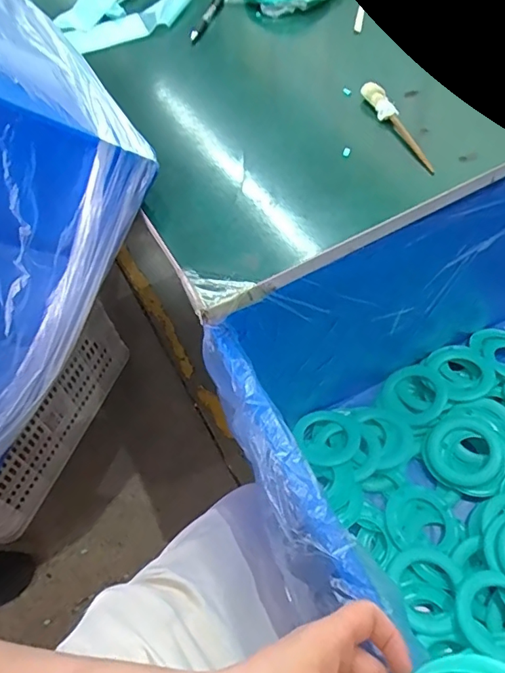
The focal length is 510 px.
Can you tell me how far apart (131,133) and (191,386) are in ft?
2.783

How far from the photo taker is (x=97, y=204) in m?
0.515

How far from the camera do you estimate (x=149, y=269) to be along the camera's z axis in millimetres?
1516

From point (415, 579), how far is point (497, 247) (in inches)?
18.55

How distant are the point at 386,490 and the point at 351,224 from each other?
1.441ft

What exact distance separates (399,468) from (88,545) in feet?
2.263

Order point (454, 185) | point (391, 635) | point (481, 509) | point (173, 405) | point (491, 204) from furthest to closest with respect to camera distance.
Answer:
point (173, 405) > point (481, 509) > point (491, 204) > point (454, 185) > point (391, 635)

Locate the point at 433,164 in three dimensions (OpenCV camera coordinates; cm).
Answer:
(19.9, -19.0, 56.1)

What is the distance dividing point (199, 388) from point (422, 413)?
62.5 centimetres

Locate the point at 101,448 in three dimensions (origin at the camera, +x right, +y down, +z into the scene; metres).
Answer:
(-0.356, 0.264, 1.210)

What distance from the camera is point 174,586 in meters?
0.480

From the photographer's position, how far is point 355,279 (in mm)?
619

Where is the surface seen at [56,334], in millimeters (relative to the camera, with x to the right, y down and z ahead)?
(-228, -2, 598)

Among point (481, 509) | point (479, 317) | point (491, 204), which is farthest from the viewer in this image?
point (479, 317)

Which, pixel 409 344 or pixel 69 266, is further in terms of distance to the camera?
pixel 409 344

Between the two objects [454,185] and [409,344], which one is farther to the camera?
[409,344]

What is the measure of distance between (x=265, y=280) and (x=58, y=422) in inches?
32.24

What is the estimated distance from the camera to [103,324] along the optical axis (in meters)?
1.193

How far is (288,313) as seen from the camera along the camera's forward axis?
0.607 meters

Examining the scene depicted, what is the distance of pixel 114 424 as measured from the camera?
1.254 meters

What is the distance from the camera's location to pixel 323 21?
2.728 ft

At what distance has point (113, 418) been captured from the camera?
1.263m
